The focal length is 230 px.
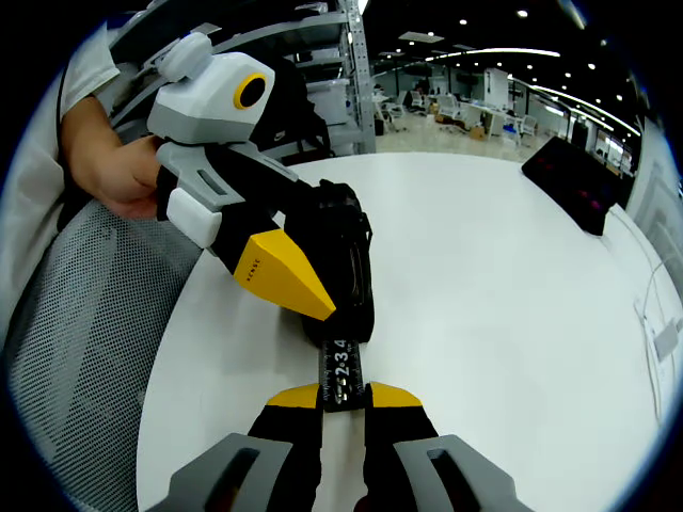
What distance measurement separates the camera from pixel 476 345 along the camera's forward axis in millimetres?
134

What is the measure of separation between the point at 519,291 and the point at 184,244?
38.0cm

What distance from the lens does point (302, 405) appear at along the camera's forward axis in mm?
77

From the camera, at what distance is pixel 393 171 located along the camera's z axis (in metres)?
0.34

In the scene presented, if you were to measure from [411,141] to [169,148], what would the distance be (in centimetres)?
322.1

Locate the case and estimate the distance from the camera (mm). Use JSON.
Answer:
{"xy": [339, 268], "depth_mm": 121}

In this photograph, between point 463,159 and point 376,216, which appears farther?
point 463,159

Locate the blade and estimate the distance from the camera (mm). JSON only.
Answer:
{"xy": [343, 368], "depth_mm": 118}

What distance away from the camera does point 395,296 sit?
0.17 metres

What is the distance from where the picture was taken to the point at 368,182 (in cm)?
31.6

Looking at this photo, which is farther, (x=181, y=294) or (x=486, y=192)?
(x=486, y=192)

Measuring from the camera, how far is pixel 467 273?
17.8 centimetres

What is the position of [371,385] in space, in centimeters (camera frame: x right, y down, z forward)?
(1.3, 5.5, 9.8)

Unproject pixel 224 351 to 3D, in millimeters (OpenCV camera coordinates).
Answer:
(-94, 63, 151)

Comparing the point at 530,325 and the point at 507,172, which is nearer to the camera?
the point at 530,325

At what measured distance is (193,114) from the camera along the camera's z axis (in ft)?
0.26

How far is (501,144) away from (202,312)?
4.27 metres

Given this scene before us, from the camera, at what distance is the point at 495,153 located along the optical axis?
90.79 inches
